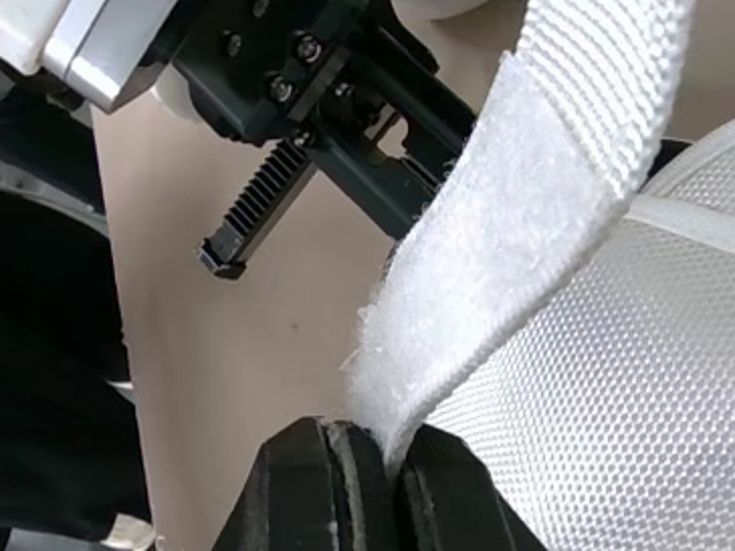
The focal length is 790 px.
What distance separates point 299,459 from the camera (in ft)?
0.237

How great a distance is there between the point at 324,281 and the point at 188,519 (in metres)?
0.090

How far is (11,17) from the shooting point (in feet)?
0.419

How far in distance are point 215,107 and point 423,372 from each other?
0.113 meters

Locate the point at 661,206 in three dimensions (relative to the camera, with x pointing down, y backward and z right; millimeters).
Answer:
(-13, -169, 59)

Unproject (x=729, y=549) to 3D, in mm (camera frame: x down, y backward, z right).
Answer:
(47, -136, 61)

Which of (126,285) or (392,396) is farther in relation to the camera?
(126,285)

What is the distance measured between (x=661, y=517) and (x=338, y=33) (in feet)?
0.359

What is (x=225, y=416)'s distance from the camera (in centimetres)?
25.2

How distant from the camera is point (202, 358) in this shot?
271mm

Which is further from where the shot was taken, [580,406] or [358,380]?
[580,406]

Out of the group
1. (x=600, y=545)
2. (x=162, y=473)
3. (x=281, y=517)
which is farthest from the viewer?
(x=162, y=473)

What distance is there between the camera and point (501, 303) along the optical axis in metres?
0.067

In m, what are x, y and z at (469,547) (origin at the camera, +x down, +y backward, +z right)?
(0.023, -0.064, 0.008)

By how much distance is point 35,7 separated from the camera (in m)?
0.127

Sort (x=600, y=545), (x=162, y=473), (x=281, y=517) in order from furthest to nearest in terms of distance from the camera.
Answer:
(x=162, y=473), (x=600, y=545), (x=281, y=517)

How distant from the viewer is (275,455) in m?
0.073

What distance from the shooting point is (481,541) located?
65 mm

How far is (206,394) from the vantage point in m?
0.262

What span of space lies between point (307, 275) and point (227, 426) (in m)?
0.055

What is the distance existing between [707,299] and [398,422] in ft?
0.333

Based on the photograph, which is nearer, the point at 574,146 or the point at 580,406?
the point at 574,146

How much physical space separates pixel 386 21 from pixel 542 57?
0.116 metres
